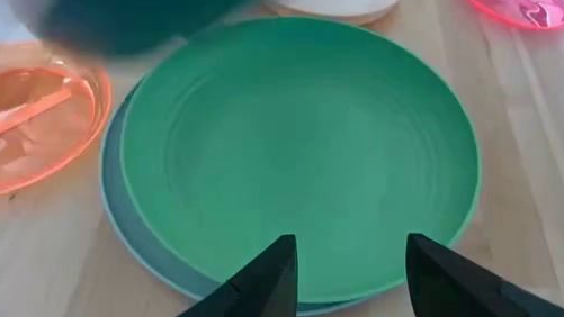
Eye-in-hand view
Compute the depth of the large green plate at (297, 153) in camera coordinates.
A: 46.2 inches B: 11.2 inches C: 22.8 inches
B
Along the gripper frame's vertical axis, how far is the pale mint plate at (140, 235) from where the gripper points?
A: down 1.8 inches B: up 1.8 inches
A
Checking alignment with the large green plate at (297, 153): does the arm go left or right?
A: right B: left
B
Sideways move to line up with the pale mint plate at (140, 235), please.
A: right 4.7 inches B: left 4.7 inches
B
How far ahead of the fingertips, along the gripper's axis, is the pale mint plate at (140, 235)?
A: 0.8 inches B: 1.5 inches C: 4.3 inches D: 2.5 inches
C
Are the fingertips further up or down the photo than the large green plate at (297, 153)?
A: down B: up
A
